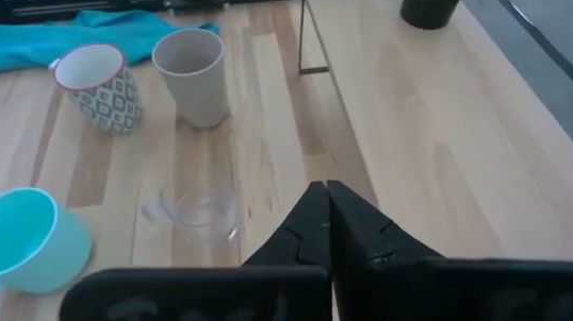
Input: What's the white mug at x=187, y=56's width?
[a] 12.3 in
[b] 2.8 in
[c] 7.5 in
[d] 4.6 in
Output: [b]
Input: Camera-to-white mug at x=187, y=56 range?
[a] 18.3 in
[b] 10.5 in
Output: [a]
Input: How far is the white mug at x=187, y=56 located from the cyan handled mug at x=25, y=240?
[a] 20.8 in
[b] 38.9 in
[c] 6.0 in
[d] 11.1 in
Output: [d]
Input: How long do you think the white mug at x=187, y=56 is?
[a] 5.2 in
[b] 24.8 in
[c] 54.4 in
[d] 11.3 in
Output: [a]
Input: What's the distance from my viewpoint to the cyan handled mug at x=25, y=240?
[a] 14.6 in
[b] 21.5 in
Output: [a]
